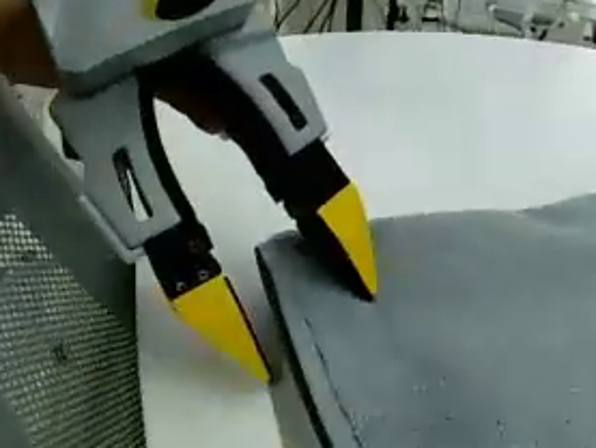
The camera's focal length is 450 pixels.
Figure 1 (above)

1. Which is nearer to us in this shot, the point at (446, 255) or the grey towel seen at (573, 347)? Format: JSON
{"result": "grey towel seen at (573, 347)"}
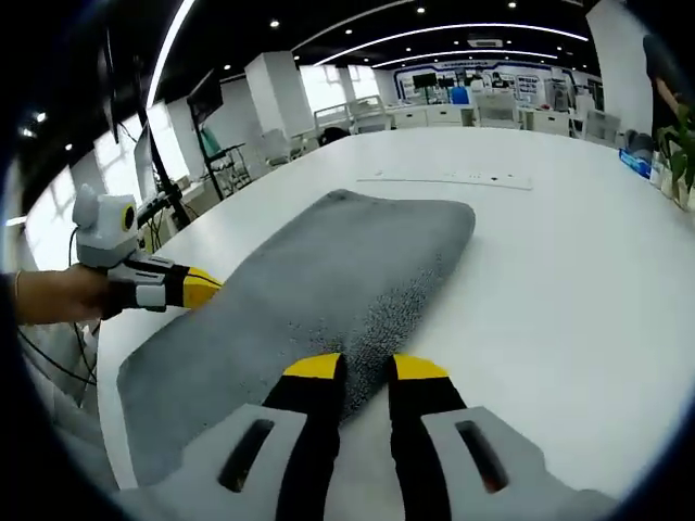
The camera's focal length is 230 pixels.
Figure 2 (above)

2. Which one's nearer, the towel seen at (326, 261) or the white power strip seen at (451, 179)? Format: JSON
{"result": "towel"}
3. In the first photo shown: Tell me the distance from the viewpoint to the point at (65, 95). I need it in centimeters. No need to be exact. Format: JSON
{"result_cm": 15}
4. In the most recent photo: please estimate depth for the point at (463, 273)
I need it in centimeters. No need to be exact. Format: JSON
{"result_cm": 17}
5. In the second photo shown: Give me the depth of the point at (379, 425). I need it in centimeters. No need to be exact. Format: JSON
{"result_cm": 9}
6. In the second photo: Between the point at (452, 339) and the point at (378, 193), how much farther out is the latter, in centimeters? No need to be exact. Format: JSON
{"result_cm": 20}
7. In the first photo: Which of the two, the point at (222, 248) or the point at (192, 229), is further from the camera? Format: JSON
{"result": "point at (222, 248)"}
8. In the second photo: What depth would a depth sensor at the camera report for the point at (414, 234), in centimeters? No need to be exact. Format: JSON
{"result_cm": 18}
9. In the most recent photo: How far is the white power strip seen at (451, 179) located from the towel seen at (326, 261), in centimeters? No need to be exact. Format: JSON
{"result_cm": 24}
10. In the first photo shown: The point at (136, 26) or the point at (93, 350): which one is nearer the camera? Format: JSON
{"result": "point at (136, 26)"}
